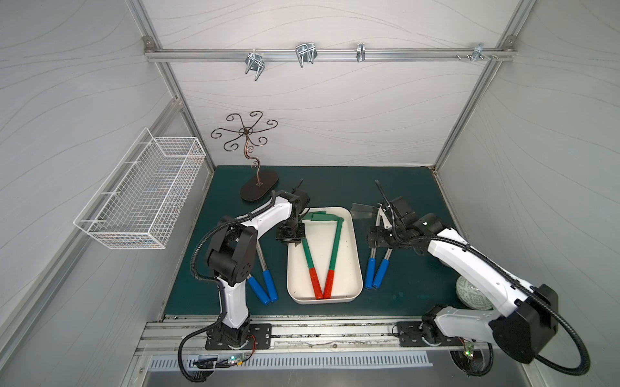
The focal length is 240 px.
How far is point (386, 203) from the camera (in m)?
0.625
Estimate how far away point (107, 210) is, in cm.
60.1
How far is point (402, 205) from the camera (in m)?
0.617
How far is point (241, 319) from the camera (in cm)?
63.7
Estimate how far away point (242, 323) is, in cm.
64.6
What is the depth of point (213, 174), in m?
1.220
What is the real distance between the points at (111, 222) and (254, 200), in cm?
54.1
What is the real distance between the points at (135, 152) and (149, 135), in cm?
7.5
